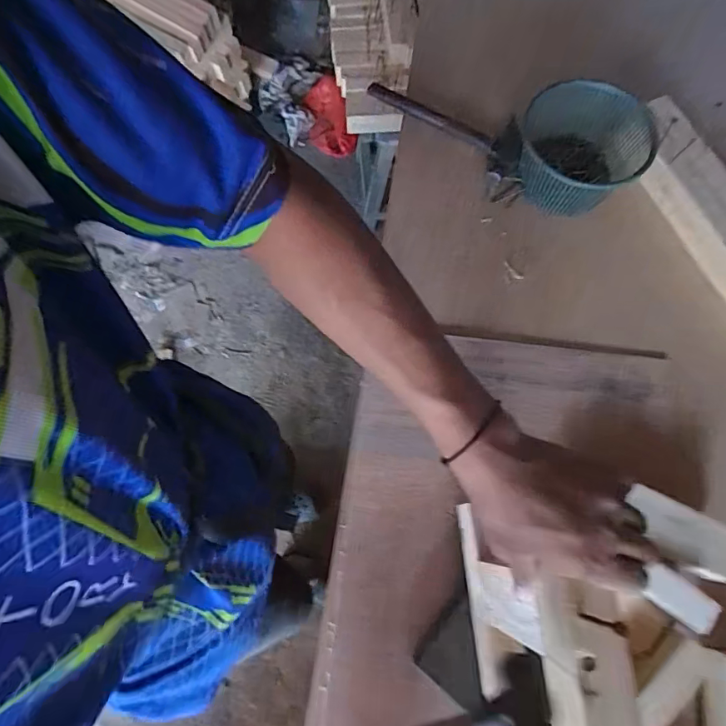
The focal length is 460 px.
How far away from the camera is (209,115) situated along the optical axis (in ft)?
0.807

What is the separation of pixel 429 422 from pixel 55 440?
214mm

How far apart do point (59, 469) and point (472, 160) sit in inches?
30.48

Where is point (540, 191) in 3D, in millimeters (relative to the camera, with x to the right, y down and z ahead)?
(273, -263, 711)

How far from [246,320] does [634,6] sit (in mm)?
1337

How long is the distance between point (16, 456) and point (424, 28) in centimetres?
148.3

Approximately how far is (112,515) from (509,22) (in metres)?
1.416

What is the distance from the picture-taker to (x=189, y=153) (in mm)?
246

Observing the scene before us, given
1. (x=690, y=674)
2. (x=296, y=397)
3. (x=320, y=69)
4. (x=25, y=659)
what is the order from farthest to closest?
(x=320, y=69) → (x=296, y=397) → (x=690, y=674) → (x=25, y=659)

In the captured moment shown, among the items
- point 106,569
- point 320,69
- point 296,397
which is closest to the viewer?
point 106,569

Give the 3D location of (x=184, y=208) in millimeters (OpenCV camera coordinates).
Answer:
(-101, -88, 262)

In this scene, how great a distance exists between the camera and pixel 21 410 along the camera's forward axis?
177mm

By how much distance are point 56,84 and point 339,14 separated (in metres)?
1.365

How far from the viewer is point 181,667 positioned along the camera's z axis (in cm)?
44.6

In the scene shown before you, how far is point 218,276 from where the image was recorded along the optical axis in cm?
163.8

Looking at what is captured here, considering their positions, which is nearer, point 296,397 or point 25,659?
point 25,659

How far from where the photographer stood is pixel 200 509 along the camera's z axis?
0.393 meters

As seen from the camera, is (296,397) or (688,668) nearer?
(688,668)

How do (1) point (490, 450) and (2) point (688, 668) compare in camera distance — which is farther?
(2) point (688, 668)

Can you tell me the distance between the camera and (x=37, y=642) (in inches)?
8.88

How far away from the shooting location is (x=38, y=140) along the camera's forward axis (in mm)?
196

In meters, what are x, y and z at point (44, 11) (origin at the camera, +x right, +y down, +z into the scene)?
(-0.129, -0.143, 0.188)

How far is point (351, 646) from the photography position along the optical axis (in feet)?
1.855
